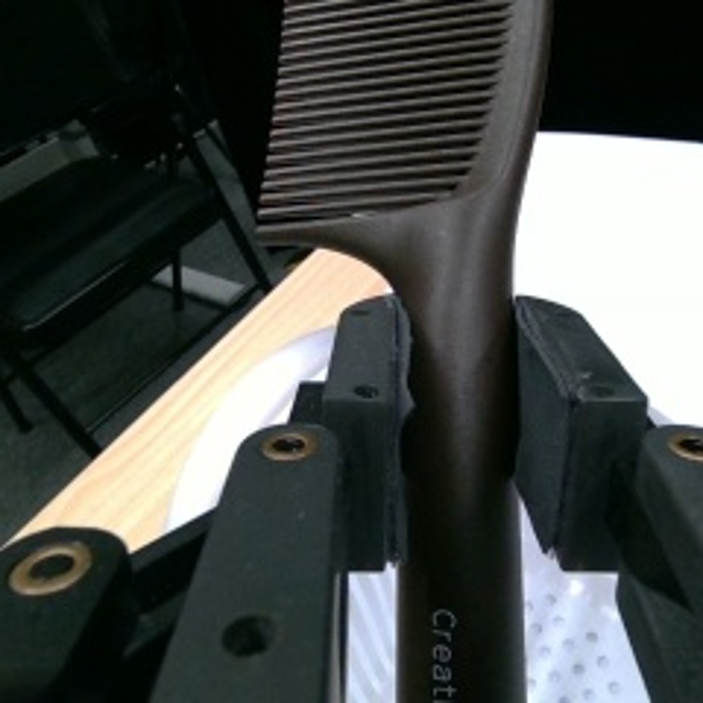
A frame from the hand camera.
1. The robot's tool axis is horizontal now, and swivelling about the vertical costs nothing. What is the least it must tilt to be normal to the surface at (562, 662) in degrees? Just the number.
79
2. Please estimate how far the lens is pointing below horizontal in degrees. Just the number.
41
